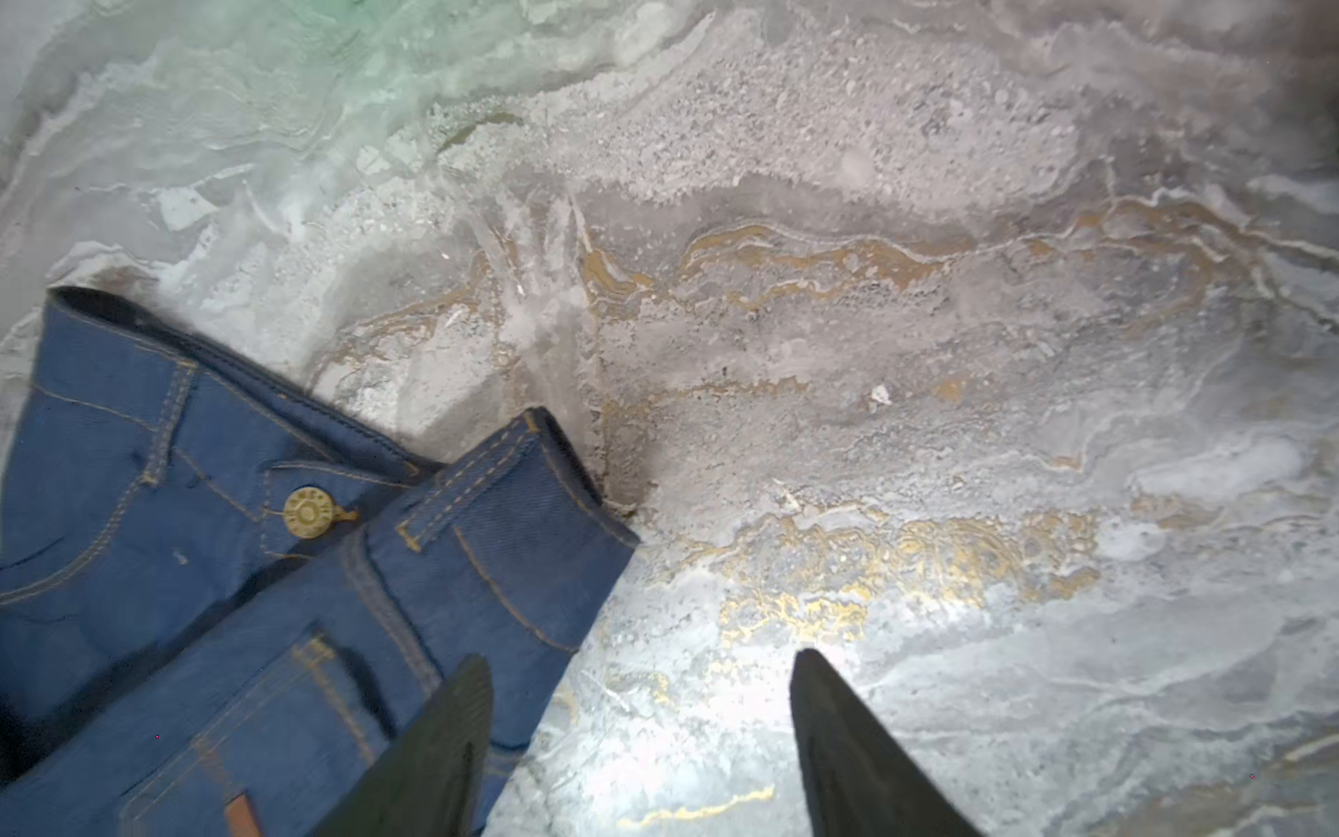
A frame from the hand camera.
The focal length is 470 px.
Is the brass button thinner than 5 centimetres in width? Yes.
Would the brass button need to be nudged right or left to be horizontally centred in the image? Right.
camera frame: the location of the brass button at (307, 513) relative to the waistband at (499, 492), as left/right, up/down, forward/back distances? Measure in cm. Left 9.1 centimetres, down 1.4 centimetres, forward 3.8 centimetres.
